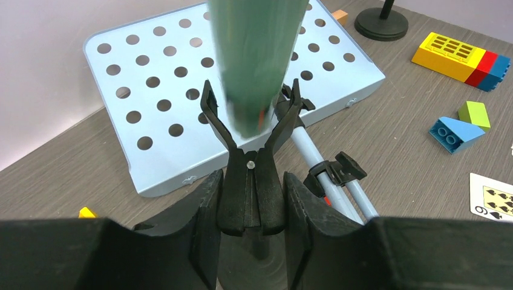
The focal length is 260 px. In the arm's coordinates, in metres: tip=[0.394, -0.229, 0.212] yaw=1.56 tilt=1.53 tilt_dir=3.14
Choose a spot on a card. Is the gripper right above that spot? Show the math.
Card: pixel (490, 191)
Where the gripper would land: (250, 177)
Offset right in the picture: about 0.302 m
Offset up in the picture: about 0.083 m (measured in the arm's xy plane; from this camera angle, the point appears below the landing spot)
Picture right, in the arm's axes = (cos(yaw), sin(yaw)) = (cos(1.56), sin(1.56)) = (0.011, 1.000)
Picture up, in the arm's axes = (-sin(yaw), cos(yaw)) = (-1.000, 0.011)
Move = offset right * picture right + offset up * picture up = 0.302 * (0.011, 1.000) + 0.083 * (-1.000, 0.011) = (-0.080, 0.303) m
Target = tip + move = (0.394, -0.229) + (-0.080, 0.303) = (0.314, 0.074) m
Distance to move = sqrt((-0.080)^2 + 0.303^2) = 0.313 m
Lined up (within 0.02 m)? 0.313 >= 0.02, so no
